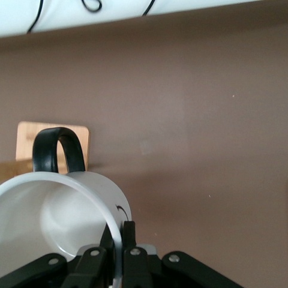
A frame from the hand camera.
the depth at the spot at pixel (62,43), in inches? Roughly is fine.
20 inches
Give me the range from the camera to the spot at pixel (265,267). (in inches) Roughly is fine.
20 inches
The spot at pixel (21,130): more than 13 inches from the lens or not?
yes
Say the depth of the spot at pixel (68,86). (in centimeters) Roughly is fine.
51 centimeters
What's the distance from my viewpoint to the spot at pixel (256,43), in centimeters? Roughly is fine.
51 centimeters
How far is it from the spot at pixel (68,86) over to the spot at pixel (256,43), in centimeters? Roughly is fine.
42 centimeters
